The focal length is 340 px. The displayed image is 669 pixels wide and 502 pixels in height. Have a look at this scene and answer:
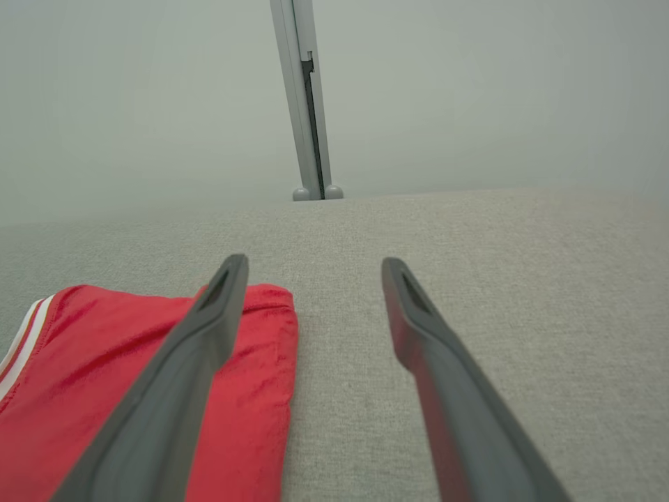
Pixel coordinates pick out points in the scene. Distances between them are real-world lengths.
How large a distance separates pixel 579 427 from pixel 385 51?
581 millimetres

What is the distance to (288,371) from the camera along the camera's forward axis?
207 millimetres

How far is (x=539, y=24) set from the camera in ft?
1.734

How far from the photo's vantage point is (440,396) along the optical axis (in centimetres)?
6.7

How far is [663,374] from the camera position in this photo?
210mm

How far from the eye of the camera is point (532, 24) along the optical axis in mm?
529

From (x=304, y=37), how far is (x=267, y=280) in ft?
1.545

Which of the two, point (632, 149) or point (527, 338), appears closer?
point (527, 338)

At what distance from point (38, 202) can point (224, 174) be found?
20.62 inches

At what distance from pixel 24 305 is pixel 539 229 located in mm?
515

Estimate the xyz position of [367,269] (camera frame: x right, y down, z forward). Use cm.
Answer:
(2.9, 1.6, 30.8)

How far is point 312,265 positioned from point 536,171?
0.562 metres

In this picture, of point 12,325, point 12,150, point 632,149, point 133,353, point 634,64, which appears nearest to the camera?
point 133,353

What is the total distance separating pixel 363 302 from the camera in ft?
0.899

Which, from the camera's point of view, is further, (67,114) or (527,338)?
(67,114)

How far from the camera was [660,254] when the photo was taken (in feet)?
0.979

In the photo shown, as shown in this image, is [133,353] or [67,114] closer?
[133,353]

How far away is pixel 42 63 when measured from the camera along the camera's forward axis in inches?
24.26

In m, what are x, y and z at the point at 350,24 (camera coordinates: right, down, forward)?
(0.026, -0.375, 0.552)

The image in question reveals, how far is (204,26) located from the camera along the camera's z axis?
56.6cm

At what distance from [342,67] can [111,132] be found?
1.648ft

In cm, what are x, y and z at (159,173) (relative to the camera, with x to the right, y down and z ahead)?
(-39.3, -17.4, 74.0)

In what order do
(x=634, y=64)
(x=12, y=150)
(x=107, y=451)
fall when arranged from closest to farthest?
(x=107, y=451), (x=634, y=64), (x=12, y=150)
